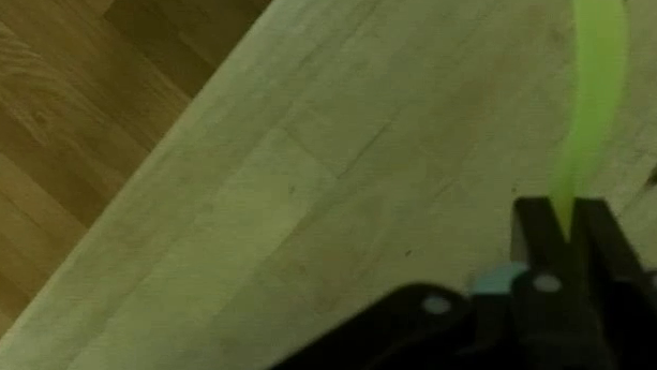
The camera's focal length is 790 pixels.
[request] Does the point at (119, 336) lie farther from the camera than the point at (339, 137)? (Y/N)
[reply] Y.
[request] Say which is nearer to the lens: the point at (229, 346) or the point at (378, 41).
[reply] The point at (378, 41).
[request] Estimate depth: the wooden counter @ (408, 113).
[reply] 210 millimetres.
[request] How far does the point at (68, 46) lie from the point of view of this shot?
[reply] 1240 millimetres.
